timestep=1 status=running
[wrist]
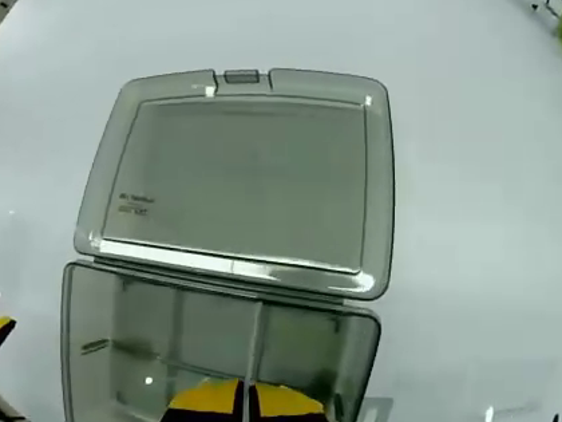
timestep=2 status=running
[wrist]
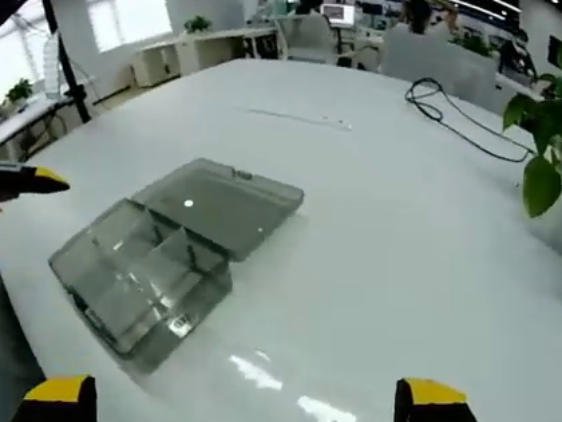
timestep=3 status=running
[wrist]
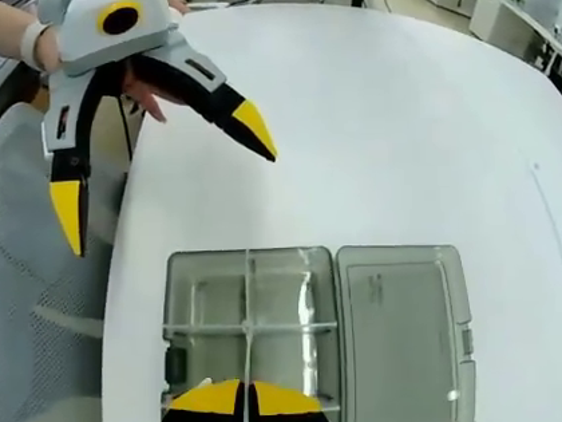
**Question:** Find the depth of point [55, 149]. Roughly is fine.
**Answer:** 13 centimetres.

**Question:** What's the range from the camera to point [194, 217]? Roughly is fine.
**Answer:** 25 centimetres.

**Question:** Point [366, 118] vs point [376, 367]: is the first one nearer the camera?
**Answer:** No.

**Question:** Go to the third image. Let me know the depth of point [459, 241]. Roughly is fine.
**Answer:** 25 centimetres.

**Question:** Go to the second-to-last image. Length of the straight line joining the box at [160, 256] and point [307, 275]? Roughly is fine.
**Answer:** 13 centimetres.

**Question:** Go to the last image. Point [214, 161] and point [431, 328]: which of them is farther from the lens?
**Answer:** Point [214, 161].

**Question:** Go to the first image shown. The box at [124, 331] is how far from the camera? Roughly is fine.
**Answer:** 15 centimetres.

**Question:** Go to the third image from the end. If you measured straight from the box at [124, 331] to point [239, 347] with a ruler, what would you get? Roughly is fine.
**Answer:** 8 centimetres.

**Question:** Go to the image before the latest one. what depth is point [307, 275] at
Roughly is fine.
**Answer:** 25 centimetres.

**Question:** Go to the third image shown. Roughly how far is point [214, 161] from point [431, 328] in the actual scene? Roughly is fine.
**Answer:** 25 centimetres.

